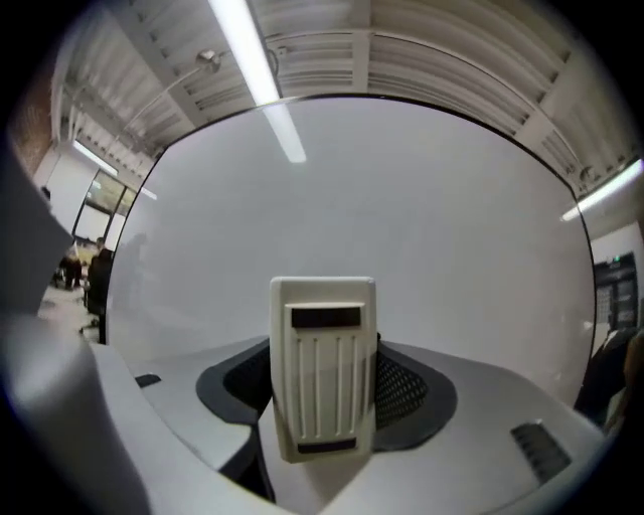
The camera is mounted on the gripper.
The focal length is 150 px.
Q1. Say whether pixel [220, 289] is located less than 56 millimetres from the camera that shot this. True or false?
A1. false

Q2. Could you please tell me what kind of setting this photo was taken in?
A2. An indoor office or workspace.

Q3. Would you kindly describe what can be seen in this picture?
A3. A pale, ridged object stands upright in the middle of the view, with black mesh-like pieces on either side of it. Behind it is a large, glossy white panel with a thin dark edge, and bright strip lights hang from the ceiling above.

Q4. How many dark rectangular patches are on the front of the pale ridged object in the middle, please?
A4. There are two dark rectangular patches on it.

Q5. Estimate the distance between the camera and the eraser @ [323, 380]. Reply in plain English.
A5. The depth is 65 millimetres.

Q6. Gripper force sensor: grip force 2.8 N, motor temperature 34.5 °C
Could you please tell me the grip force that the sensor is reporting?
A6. The reported grip force is 2.8 N.

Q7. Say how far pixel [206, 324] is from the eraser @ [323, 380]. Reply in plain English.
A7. roughly 113 millimetres

